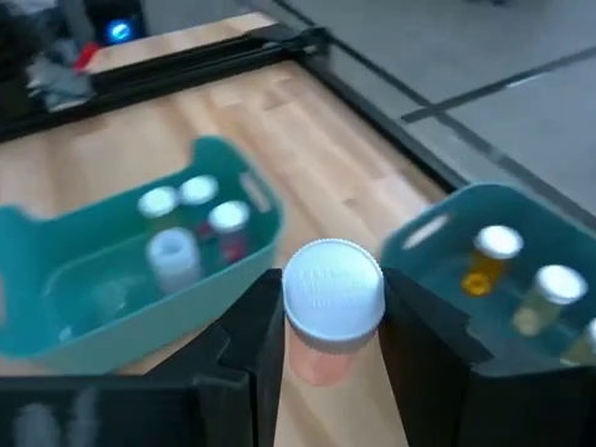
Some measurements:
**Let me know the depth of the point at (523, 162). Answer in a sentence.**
The point at (523, 162) sits 163.1 centimeters from the camera.

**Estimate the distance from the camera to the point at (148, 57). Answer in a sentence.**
The distance between the lens and the point at (148, 57) is 58.0 centimeters.

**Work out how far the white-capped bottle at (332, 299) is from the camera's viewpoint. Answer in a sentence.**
The white-capped bottle at (332, 299) is at a depth of 9.3 centimeters.

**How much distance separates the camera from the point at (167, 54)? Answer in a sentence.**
The point at (167, 54) is at a depth of 58.7 centimeters.

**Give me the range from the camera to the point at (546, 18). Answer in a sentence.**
Along the camera's viewing axis, the point at (546, 18) is 247.7 centimeters out.

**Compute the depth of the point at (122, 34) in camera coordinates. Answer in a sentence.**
From the viewpoint of this photo, the point at (122, 34) is 164.2 centimeters away.

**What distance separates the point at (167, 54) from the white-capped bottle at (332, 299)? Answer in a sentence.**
The actual distance between the point at (167, 54) and the white-capped bottle at (332, 299) is close to 59.5 centimeters.

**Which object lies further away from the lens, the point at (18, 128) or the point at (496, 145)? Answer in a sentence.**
Measured from the camera, the farther of the point at (18, 128) and the point at (496, 145) is the point at (496, 145).

